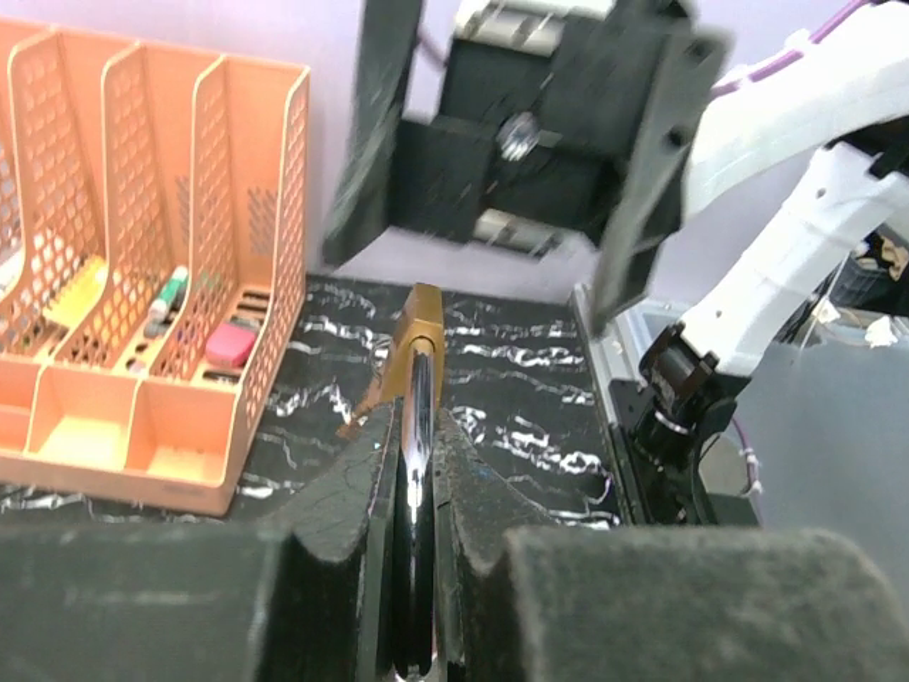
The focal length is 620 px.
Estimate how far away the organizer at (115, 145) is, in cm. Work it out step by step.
Real size ≈ 42.2 cm
Edge pixels: (45, 486), (119, 38)
Size in pixels = sqrt((119 - 45)^2 + (486 - 38)^2) = 454 px
Depth = focal length * real size / size in pixels = 620 * 42.2 / 454 = 57.6 cm
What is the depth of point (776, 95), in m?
0.359
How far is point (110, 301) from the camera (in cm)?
62.4
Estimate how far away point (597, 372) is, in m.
0.735
